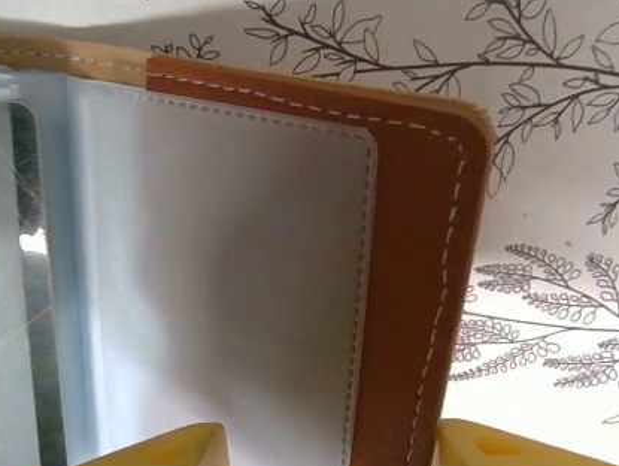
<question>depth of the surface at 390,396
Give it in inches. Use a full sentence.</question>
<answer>Relative to the camera, the surface at 390,396 sits at a depth of 4.0 inches.</answer>
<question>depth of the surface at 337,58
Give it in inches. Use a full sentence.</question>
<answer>Relative to the camera, the surface at 337,58 sits at a depth of 4.3 inches.</answer>
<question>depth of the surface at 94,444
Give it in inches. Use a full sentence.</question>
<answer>Relative to the camera, the surface at 94,444 sits at a depth of 5.0 inches.</answer>
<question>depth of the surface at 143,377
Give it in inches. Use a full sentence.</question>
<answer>Relative to the camera, the surface at 143,377 sits at a depth of 4.6 inches.</answer>
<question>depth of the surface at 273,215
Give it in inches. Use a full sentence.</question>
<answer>Relative to the camera, the surface at 273,215 sits at a depth of 3.8 inches.</answer>
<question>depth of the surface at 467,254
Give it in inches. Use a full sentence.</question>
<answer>Relative to the camera, the surface at 467,254 sits at a depth of 3.6 inches.</answer>
